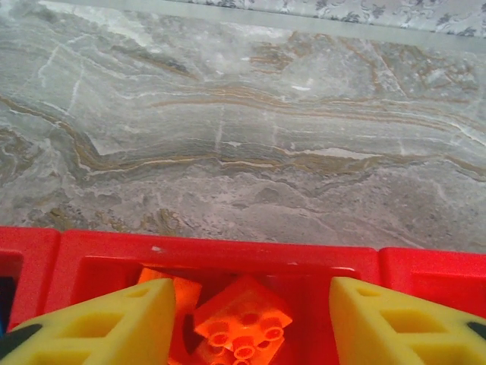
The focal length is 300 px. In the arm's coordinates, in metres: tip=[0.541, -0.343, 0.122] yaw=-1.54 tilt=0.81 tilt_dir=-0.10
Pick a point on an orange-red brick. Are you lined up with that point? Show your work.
Orange-red brick: at (243, 320)
Spot straight below the gripper: (244, 294)
Gap right in the picture ≈ 0.000 m
Gap up in the picture ≈ -0.009 m
Picture right, in the arm's axes = (cos(yaw), sin(yaw)) = (cos(-1.54), sin(-1.54)) = (0.031, -1.000)
Picture up, in the arm's axes = (-sin(yaw), cos(yaw)) = (1.000, 0.031)
Move = gap right × picture right + gap up × picture up = 0.000 × (0.031, -1.000) + (-0.009) × (1.000, 0.031) = (-0.009, 0.000) m
New position = tip + move = (0.541, -0.343) + (-0.009, 0.000) = (0.532, -0.343) m
Length of the move = √((-0.009)² + 0.000²) = 0.009 m
Lined up (within 0.02 m)? 0.009 < 0.02, so yes
